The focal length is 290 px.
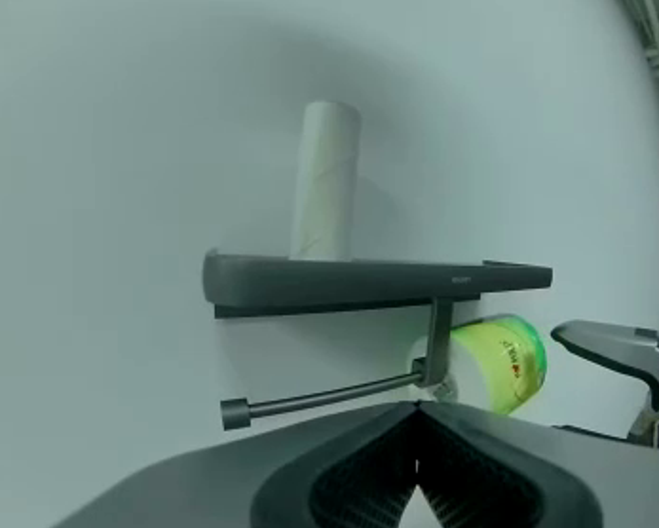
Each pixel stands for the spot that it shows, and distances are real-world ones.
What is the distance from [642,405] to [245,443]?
2.114 meters

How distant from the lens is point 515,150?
0.316 meters

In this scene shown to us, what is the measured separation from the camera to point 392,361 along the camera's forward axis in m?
0.267

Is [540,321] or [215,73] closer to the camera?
[215,73]

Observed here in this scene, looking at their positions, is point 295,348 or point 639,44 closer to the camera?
point 295,348

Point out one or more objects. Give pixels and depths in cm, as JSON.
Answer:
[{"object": "rod", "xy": [318, 397], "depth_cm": 16.9}]

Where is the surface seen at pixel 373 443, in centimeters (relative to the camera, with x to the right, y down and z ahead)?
(1.0, 5.3, 7.7)

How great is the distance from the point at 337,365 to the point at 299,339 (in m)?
0.043

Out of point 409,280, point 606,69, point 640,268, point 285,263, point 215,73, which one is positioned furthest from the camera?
point 640,268

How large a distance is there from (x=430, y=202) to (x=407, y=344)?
14.7 cm

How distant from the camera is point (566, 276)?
1.275ft

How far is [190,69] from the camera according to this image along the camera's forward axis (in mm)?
189

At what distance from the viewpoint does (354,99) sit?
234 mm

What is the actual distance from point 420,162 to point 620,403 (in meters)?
1.193

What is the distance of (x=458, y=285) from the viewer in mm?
170

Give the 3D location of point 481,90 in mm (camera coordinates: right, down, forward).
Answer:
(176, -221, 287)

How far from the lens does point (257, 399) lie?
227mm

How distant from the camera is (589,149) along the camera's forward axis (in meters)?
0.412
